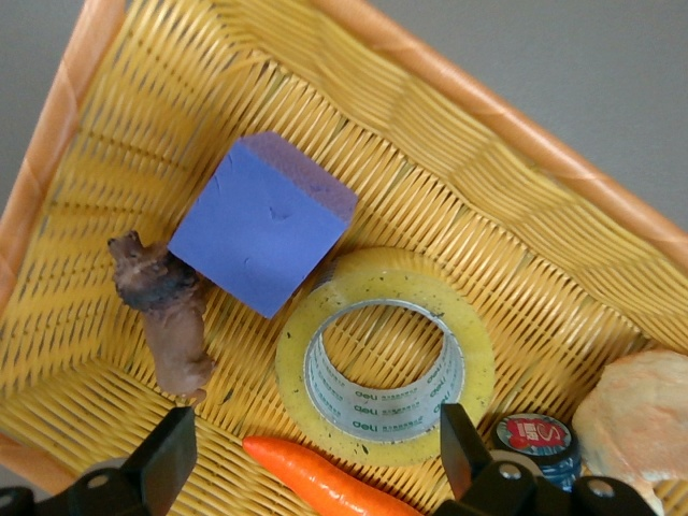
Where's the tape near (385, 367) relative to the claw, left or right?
Relative to the gripper, the tape near (385, 367) is on the right.
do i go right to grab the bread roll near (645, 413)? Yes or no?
Yes
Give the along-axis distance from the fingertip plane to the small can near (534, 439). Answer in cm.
Measured along the approach axis, the fingertips are short of the small can near (534, 439) by 6.2 centimetres.
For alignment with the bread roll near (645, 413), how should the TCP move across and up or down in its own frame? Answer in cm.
In the gripper frame, pointing the fingers straight at the bread roll near (645, 413) calls for a shift of 15.9 centimetres right and 2.1 centimetres down.
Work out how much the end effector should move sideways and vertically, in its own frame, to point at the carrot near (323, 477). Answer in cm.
The in-plane displacement from the gripper axis to the carrot near (323, 477) amounts to 0.3 centimetres left and 8.8 centimetres down.
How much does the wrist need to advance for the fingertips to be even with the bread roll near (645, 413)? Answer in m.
The along-axis distance from the fingertips to the bread roll near (645, 413) works out to 0.037 metres.
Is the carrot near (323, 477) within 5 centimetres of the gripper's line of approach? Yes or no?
No
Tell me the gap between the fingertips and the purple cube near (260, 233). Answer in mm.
The purple cube near (260, 233) lies roughly 77 millimetres from the fingertips.
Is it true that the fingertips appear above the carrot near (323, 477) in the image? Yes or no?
Yes.
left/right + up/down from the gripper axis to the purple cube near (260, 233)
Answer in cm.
To line the gripper up with the purple cube near (260, 233) in its own frame, it should move 2.6 centimetres left and 6.9 centimetres up.
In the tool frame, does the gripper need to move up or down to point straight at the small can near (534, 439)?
For pointing at the small can near (534, 439), the required vertical shift in the tool frame is down.
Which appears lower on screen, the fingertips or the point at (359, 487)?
In the camera image, the point at (359, 487) appears lower than the fingertips.
